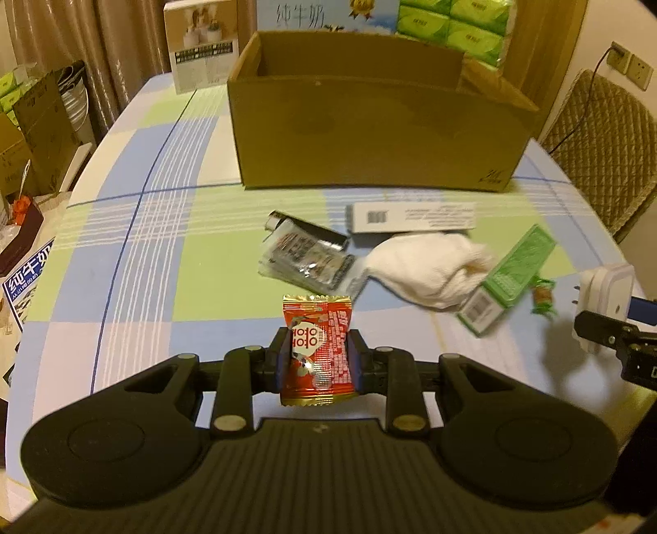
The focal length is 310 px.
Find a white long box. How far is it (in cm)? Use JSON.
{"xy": [411, 216], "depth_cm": 26.7}
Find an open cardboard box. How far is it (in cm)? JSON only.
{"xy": [370, 136], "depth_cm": 28.2}
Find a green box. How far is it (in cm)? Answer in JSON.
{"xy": [509, 279], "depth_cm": 20.2}
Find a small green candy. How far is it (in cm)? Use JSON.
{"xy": [542, 296], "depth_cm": 24.6}
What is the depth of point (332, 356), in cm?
14.9
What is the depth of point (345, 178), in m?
0.33
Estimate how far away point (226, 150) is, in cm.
37.4
